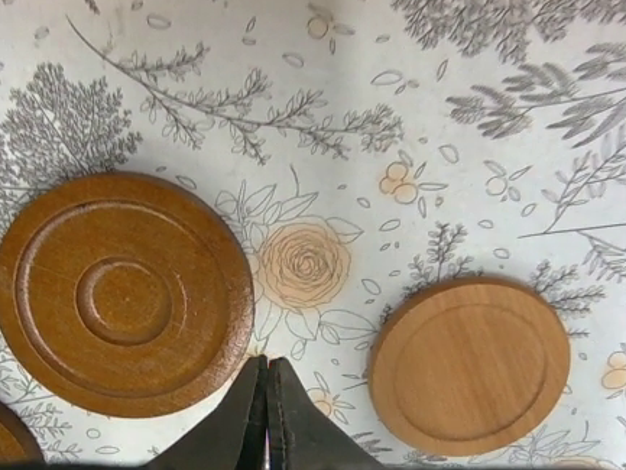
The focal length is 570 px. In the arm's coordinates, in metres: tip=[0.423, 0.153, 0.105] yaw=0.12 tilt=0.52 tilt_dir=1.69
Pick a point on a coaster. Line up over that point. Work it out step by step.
Coaster: pixel (470, 365)
Going straight down, the gripper lands at: (271, 265)
Offset right in the image ≈ 0.088 m
Offset up in the image ≈ -0.046 m
Image right, in the arm's axes = (cos(yaw), sin(yaw)) = (cos(0.12), sin(0.12)) = (0.993, 0.120)
Image up, in the arm's axes = (-sin(yaw), cos(yaw)) = (-0.120, 0.993)
Move = offset right · image right + offset up · image up = 0.088 · (0.993, 0.120) + (-0.046) · (-0.120, 0.993) = (0.093, -0.035) m
Goal = tip + move = (0.423, 0.153) + (0.093, -0.035) = (0.516, 0.118) m
Distance to move = √(0.093² + (-0.035)²) = 0.099 m
Lined up before the move (within 0.02 m)? 0.099 ≥ 0.02, so no
